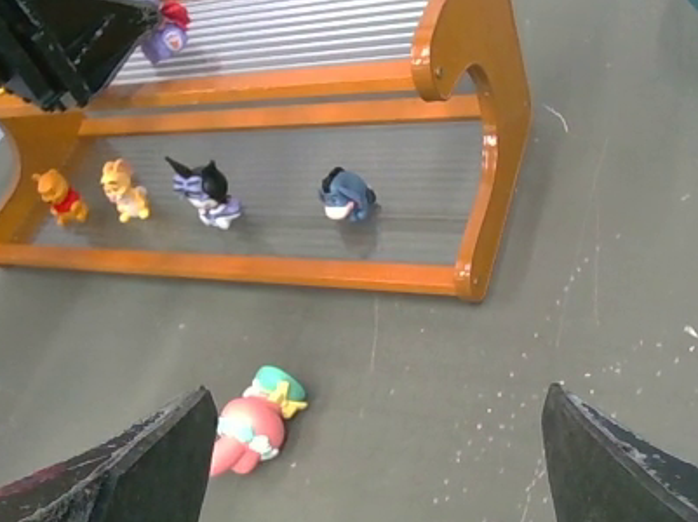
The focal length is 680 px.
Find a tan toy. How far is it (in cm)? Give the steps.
Position in the image: (119, 183)
Edge pixels: (107, 162), (139, 218)
Span in pixels = sqrt((139 - 107)^2 + (218 - 162)^2) = 64 px
Real span ≈ 5.3 cm
Depth = focal length * real span / span in pixels = 680 * 5.3 / 64 = 56.3 cm
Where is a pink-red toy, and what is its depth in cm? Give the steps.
Position in the image: (249, 423)
Edge pixels: (229, 404), (279, 452)
Span in pixels = sqrt((279 - 229)^2 + (452 - 404)^2) = 69 px
Real span ≈ 4.3 cm
Depth = focal length * real span / span in pixels = 680 * 4.3 / 69 = 42.4 cm
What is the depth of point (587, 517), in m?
0.117
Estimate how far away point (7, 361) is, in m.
0.580
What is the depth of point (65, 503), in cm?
8.4
